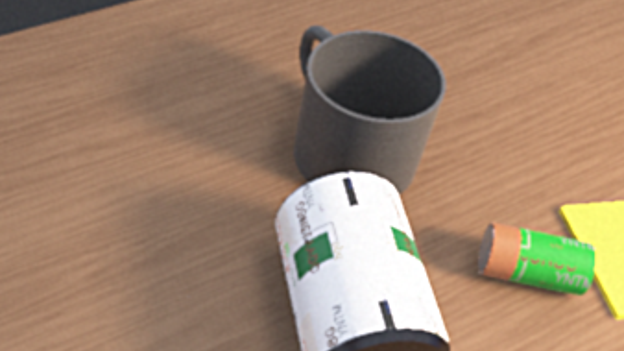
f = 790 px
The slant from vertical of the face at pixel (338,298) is 54°.
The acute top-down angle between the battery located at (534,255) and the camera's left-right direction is 9°.
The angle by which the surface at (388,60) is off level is 90°.
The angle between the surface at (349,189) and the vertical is 87°.
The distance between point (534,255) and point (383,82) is 160 millimetres.
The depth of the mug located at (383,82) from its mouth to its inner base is 72 millimetres.
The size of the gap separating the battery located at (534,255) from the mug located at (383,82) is 60 millimetres.
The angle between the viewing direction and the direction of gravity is 43°.
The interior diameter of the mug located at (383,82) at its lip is 83 millimetres.
